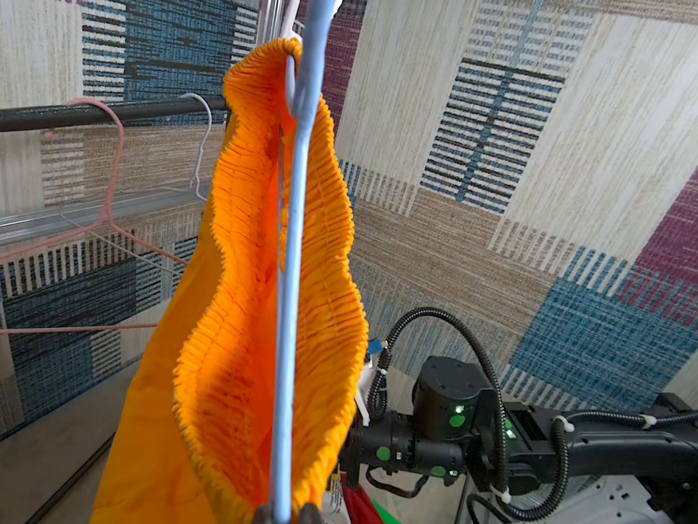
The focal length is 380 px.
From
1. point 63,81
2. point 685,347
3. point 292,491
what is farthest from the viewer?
point 685,347

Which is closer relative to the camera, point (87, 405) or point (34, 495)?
point (34, 495)

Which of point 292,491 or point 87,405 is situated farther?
point 87,405

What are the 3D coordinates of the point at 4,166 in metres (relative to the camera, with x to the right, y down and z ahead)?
(-0.476, -0.124, 0.464)

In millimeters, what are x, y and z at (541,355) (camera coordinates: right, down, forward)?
(362, 171, 802)

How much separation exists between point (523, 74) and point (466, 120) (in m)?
0.101

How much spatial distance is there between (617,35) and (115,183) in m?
0.824

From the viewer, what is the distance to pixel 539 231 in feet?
2.437

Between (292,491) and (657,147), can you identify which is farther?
(657,147)

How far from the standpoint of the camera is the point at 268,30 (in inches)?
32.18

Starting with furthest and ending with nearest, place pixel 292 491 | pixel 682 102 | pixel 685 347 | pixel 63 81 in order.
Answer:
pixel 685 347 > pixel 682 102 > pixel 63 81 > pixel 292 491

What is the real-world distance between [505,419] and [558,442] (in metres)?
0.070

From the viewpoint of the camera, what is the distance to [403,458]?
16.53 inches

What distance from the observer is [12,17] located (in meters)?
0.409

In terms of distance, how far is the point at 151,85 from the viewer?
62.8 centimetres

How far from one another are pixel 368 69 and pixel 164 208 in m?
0.496

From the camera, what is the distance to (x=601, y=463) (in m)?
0.453

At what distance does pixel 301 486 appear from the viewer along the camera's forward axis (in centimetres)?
8.5

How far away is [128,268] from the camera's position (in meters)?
0.753

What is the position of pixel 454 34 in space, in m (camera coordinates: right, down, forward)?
(0.173, -0.365, 0.703)

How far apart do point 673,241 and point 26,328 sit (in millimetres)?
1070

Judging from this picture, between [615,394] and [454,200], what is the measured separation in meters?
0.439

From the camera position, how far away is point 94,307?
71.1cm
